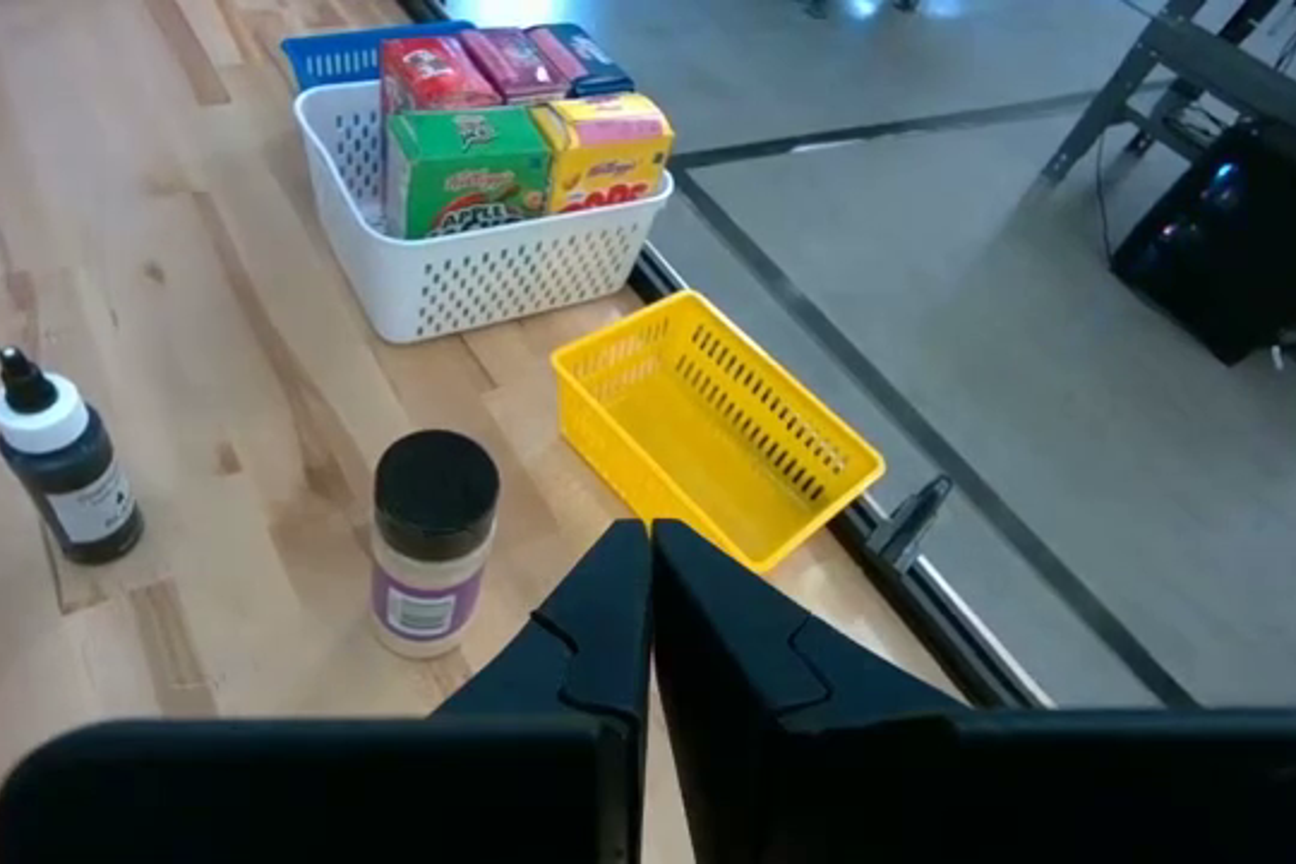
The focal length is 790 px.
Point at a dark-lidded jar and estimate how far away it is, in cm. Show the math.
Pixel: (438, 476)
Edges: (372, 540), (489, 547)
Apparent span = sqrt((489 - 372)^2 + (547 - 540)^2) = 117 px
True span: about 4.4 cm
Depth = focal length * true span / apparent span = 790 * 4.4 / 117 = 29.7 cm
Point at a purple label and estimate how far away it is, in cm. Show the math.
Pixel: (421, 613)
Edges: (372, 603), (473, 605)
Apparent span = sqrt((473 - 372)^2 + (605 - 603)^2) = 101 px
True span: about 4.2 cm
Depth = focal length * true span / apparent span = 790 * 4.2 / 101 = 32.9 cm
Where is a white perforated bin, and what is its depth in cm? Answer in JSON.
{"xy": [454, 284], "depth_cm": 42.5}
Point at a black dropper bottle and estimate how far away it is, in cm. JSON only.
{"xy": [54, 440], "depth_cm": 28.0}
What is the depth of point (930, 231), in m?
2.27
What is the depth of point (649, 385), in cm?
47.2
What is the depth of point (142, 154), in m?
0.51
